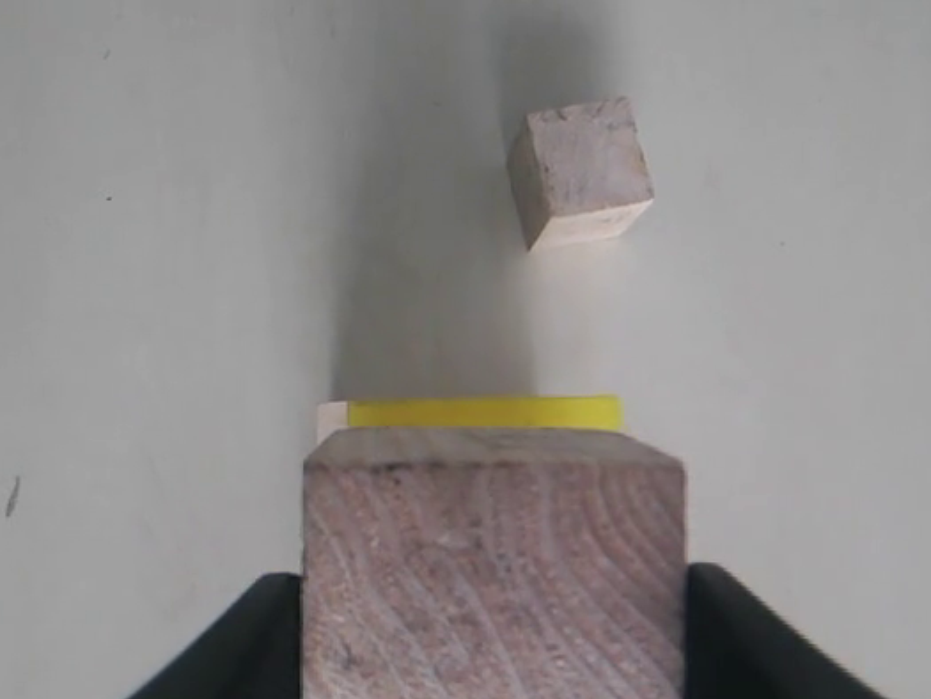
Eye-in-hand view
the tiny cube seen at 578,169 distance to camera ... 12.1 in.
the tiny cube seen at 578,169–the medium wood cube seen at 495,575 distance ... 9.0 in.
the tiny cube seen at 578,169 width across ... 2.0 in.
camera-to-medium wood cube seen at 495,575 distance ... 4.0 in.
